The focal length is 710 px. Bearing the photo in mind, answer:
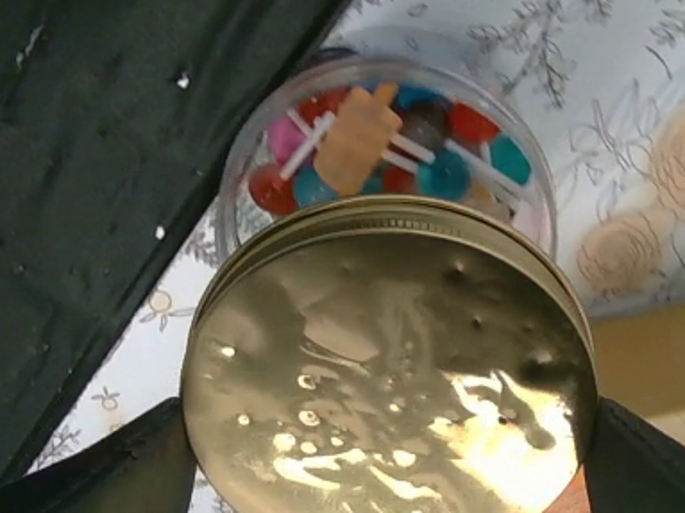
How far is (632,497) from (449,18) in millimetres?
144

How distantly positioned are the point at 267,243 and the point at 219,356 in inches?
0.90

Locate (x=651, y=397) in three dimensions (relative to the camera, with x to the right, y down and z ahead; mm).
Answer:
(88, 40, 192)

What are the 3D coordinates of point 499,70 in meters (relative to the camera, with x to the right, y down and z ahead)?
(0.046, -0.054, 0.209)

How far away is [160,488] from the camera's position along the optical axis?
0.12 metres

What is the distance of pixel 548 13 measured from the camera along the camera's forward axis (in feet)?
0.66

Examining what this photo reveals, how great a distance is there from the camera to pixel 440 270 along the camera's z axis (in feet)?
0.39

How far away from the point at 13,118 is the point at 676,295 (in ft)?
0.73

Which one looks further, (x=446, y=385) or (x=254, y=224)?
(x=254, y=224)

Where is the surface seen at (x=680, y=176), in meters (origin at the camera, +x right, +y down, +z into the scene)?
(0.106, -0.025, 0.215)

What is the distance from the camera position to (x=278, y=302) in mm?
124

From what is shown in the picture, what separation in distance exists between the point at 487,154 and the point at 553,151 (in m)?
0.05

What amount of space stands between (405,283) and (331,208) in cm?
1.9

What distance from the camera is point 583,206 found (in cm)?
22.2

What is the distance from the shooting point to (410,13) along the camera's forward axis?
0.674ft

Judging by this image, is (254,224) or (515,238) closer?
(515,238)

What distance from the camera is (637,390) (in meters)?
0.20

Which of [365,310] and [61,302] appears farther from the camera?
[61,302]

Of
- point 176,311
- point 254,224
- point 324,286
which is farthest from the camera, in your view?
point 176,311

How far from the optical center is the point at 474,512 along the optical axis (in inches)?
5.57

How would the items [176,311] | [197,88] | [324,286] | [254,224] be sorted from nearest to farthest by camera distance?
[324,286] < [254,224] < [197,88] < [176,311]

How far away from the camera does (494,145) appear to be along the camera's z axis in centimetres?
17.8

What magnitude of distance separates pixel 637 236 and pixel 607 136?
3.6 centimetres
